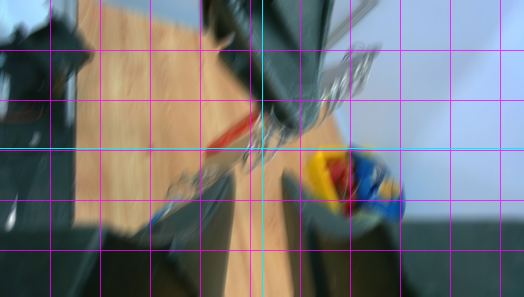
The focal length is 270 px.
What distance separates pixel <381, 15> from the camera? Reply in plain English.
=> It's 78.4 cm away.
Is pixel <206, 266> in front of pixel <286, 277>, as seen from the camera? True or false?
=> True.
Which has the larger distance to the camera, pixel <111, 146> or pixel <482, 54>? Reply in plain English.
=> Pixel <482, 54> is farther.
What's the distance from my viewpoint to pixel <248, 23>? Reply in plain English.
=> About 13.9 cm.
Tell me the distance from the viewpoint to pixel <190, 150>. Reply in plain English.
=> 53.5 cm or so.
